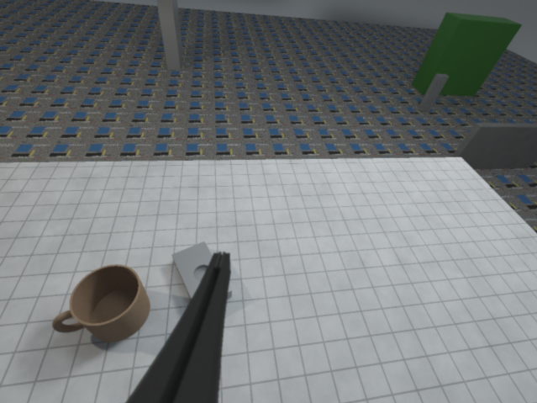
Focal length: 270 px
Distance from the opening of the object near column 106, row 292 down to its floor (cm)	6.5 cm
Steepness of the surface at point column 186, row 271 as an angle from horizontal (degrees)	0 deg
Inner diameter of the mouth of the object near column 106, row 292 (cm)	7.9 cm
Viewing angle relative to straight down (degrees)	44 deg
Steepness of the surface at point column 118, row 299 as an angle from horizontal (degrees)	0 deg
